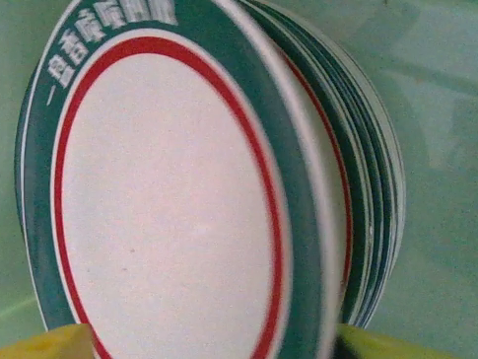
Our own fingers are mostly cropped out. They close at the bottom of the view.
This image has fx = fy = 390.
Q1. remaining fingertip advance to the plastic bin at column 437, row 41?
(A) 3.5 inches
(B) 6.5 inches
A1. A

Q2. If I want the fingers aimed exactly at the plastic bin, how do I shift them without going forward?
(A) 3.5 inches to the left; 2.4 inches up
(B) 3.5 inches to the right; 2.4 inches down
(C) 3.5 inches to the left; 2.4 inches down
(D) 3.5 inches to the right; 2.4 inches up
A2. D

